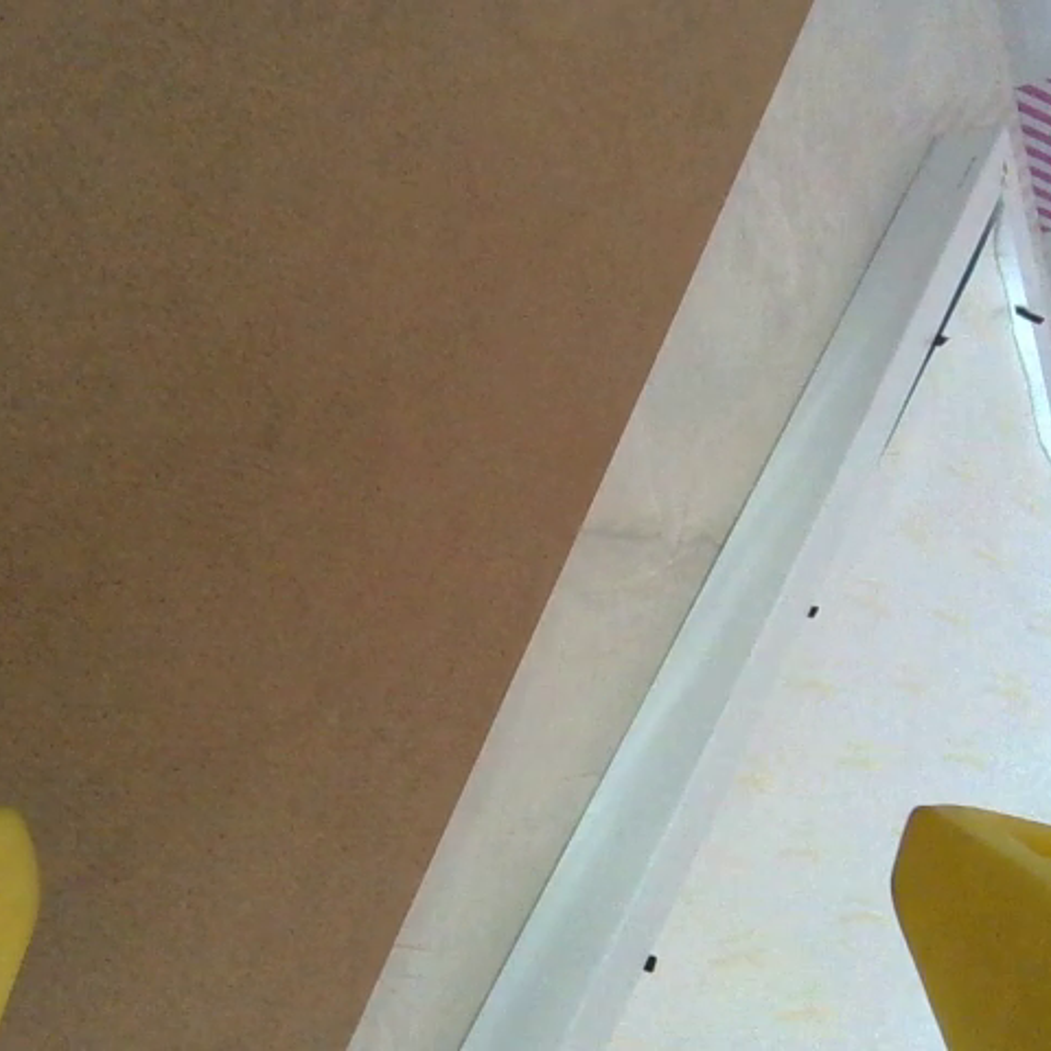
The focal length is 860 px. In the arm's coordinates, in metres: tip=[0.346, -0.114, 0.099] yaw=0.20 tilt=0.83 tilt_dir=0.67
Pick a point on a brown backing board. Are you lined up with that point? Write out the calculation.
Brown backing board: pixel (220, 333)
Going straight down, the gripper lands at: (149, 696)
Offset right in the picture ≈ 0.015 m
Offset up in the picture ≈ 0.062 m
Picture right, in the arm's axes = (cos(yaw), sin(yaw)) = (cos(0.20), sin(0.20)) = (0.980, 0.199)
Picture up, in the arm's axes = (-sin(yaw), cos(yaw)) = (-0.199, 0.980)
Move = offset right * picture right + offset up * picture up = 0.015 * (0.980, 0.199) + 0.062 * (-0.199, 0.980) = (0.002, 0.064) m
Target = tip + move = (0.346, -0.114) + (0.002, 0.064) = (0.348, -0.050) m
Length of the move = sqrt(0.002^2 + 0.064^2) = 0.064 m
Lined up (within 0.02 m)? 0.064 >= 0.02, so no
